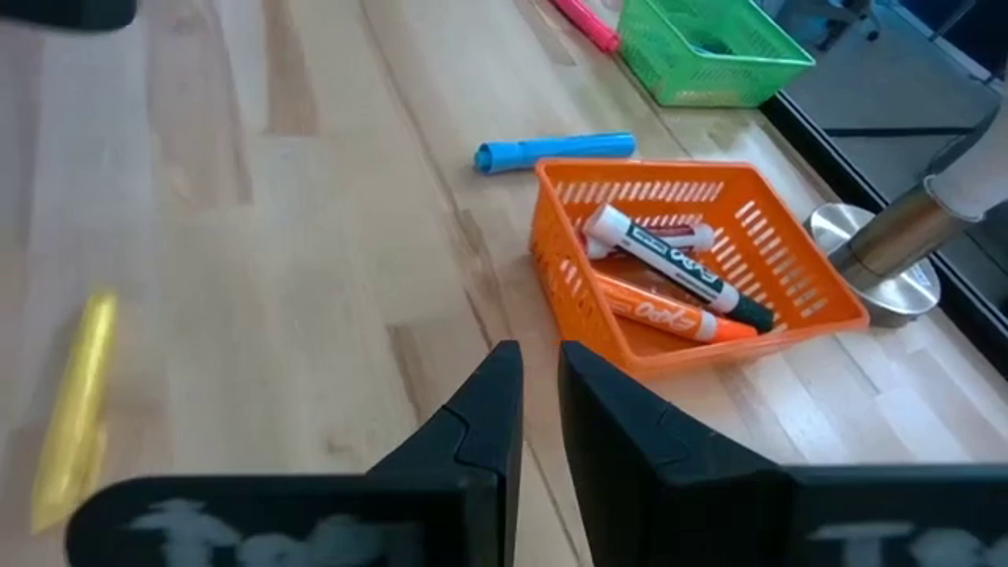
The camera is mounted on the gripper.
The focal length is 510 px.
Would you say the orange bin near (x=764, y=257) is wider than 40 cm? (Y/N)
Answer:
N
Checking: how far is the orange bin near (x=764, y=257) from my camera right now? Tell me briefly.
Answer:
Looks like 29.5 cm.
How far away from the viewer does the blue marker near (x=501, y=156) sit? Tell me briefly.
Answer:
Around 30.8 cm.
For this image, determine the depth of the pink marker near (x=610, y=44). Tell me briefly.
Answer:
Depth: 45.1 cm.
